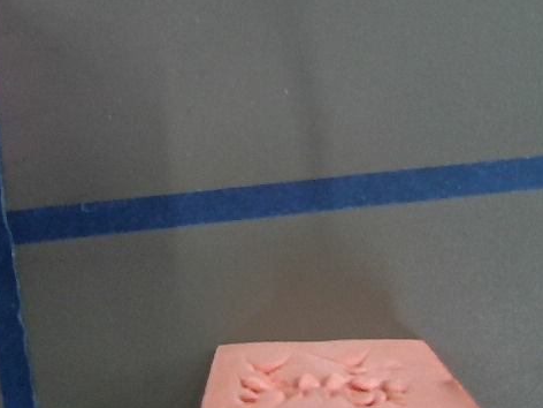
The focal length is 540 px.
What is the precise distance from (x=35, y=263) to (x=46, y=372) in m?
0.032

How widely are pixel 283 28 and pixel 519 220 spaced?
0.297 feet

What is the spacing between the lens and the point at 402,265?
0.159m

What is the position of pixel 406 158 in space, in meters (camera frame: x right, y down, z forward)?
(0.040, -0.013, 0.156)

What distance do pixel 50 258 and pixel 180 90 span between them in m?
0.061

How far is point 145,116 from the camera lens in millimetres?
153

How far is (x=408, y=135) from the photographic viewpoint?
155mm

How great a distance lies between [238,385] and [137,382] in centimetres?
4.3

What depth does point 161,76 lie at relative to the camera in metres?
0.152

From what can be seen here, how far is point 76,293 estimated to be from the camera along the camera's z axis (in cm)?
15.8

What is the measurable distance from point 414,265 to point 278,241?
41mm

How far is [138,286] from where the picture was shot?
0.520 ft

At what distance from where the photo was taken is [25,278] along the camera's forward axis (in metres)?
0.158

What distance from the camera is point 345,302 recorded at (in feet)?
0.526

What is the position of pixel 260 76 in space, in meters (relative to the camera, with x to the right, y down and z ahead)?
(-0.003, -0.037, 0.153)

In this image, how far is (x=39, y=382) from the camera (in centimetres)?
16.1

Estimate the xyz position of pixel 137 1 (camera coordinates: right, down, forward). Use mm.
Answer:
(-38, -57, 150)

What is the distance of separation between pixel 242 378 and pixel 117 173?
6.6 cm
